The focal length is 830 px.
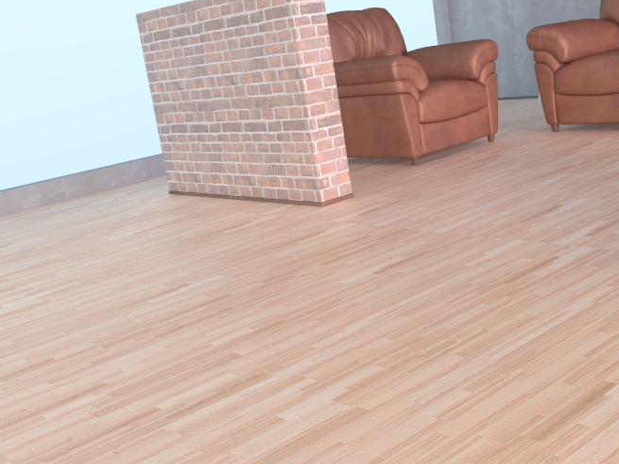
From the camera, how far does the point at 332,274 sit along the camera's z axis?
279cm

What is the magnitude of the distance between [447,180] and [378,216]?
0.69 metres

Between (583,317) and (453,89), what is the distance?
2.90m

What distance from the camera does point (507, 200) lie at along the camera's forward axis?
346cm

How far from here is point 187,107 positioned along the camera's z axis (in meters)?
4.62

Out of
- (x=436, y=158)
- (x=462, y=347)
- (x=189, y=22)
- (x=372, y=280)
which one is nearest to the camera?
(x=462, y=347)

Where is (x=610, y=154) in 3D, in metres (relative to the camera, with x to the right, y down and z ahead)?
(1.51, -0.39, 4.11)

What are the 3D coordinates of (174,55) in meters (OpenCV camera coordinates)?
(-0.74, -0.97, 4.58)

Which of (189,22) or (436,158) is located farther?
(436,158)

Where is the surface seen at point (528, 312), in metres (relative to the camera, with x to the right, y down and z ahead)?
(0.57, 0.21, 2.15)

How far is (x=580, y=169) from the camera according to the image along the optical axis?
386cm

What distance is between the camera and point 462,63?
4.94 metres

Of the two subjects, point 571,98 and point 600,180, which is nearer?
point 600,180

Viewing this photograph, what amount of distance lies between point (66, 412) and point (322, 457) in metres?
0.73

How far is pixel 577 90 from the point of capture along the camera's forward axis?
4.85 m

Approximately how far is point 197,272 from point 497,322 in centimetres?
133

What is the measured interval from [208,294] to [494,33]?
210 inches

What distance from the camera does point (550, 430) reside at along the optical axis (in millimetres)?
1542

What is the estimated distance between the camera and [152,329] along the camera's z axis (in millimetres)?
2516

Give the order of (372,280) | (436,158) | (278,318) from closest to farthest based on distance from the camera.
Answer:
(278,318) < (372,280) < (436,158)

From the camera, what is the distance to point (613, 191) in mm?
3314

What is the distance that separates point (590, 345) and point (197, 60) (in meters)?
3.06

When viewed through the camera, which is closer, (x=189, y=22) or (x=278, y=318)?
(x=278, y=318)
